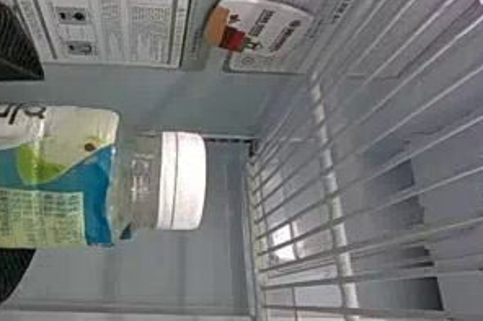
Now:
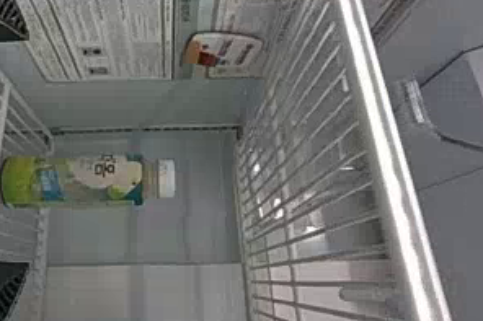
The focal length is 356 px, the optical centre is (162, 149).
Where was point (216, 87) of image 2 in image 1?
[235, 84]
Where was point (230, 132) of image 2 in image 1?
[243, 146]
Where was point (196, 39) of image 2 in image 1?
[223, 6]
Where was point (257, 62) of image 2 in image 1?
[296, 51]
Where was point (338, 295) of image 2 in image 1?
out of view
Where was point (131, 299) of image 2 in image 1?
out of view
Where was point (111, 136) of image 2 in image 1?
hidden
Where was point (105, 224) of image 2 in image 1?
[77, 253]
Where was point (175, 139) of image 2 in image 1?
hidden
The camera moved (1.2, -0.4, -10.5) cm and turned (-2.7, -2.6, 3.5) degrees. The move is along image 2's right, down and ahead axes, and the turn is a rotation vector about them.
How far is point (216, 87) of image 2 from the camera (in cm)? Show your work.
Same point in image 1: (235, 84)
Lens distortion: small
Corrected for the turn = (235, 84) rotated by (2.7, 2.6, -3.5) degrees = (248, 61)
Disparity in x = 248 - 216 = 32 px
Pixels from centre = 248 - 162 = 86 px
Depth = (focal length × move right - pixels from centre × move ahead) / disparity = (356 × 1.2 - 86 × (-10.5)) / 32 = (427.2 - (-903)) / 32 = 1330.2 / 32 = 41.6 cm
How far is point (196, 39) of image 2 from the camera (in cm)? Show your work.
Same point in image 1: (223, 6)
Lens distortion: small
Corrected for the turn = (223, 6) rotated by (2.7, 2.6, -3.5) degrees = (232, -19)
Disparity in y = -19 - 39 = -58 px
Pixels from centre = -19 - 149 = -168 px
Depth = (focal length × move down - pixels from centre × move ahead) / disparity = (356 × (-0.4) - (-168) × (-10.5)) / (-58) = (-142.4 - 1764) / (-58) = -1906.4 / (-58) = 32.9 cm
